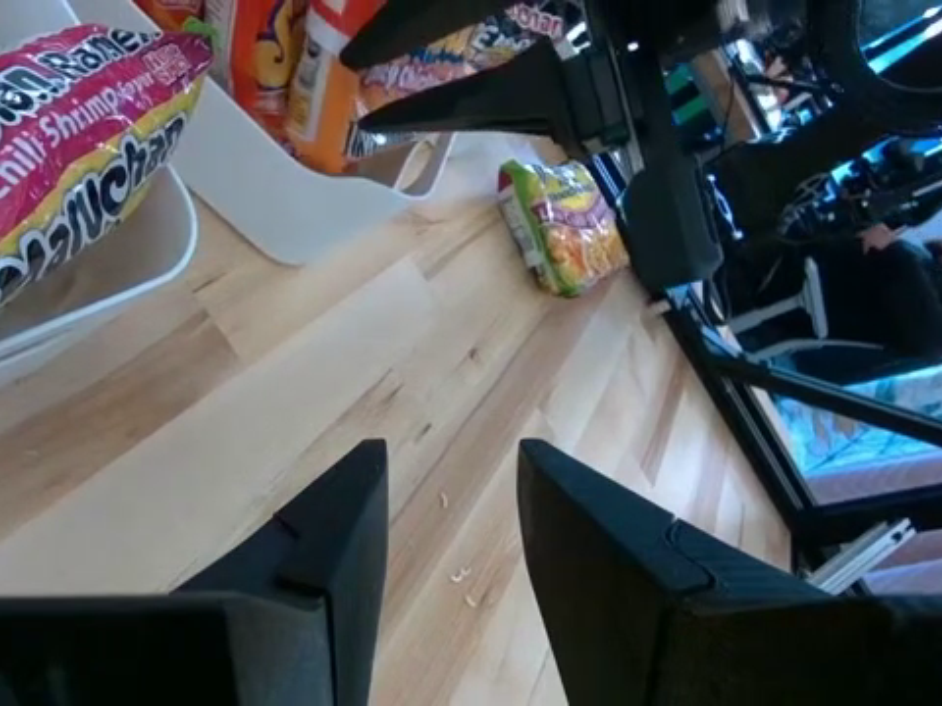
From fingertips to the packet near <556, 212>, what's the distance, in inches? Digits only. 16.0
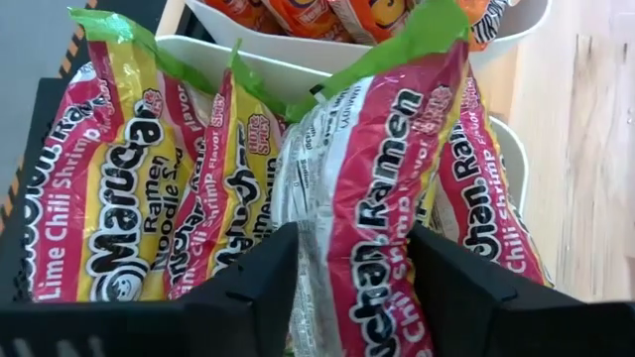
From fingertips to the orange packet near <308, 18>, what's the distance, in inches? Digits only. 5.0
